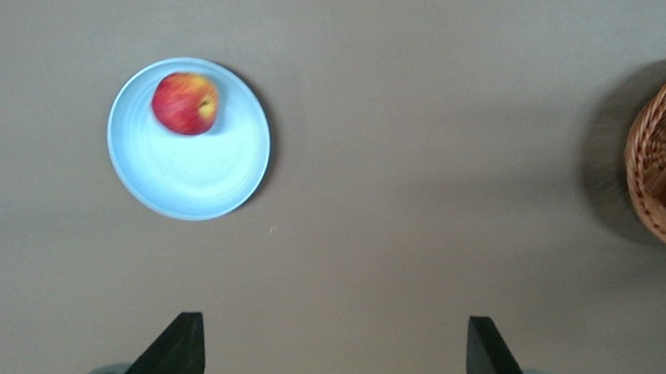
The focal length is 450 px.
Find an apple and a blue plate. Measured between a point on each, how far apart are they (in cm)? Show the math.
Apple: pixel (185, 101), depth ≈ 50.0 cm
Blue plate: pixel (195, 178), depth ≈ 57.2 cm
Difference in the image plane ≈ 8.9 cm
Depth difference = 57.2 − 50.0 = 7.2 cm
Distance = √(difference in the image plane² + depth difference²) = √(8.9² + 7.2²) = 11.4 cm
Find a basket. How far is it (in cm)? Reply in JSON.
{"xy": [663, 155], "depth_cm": 55.9}
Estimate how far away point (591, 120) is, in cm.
56.8
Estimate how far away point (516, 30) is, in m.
0.55
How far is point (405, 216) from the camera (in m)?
0.59
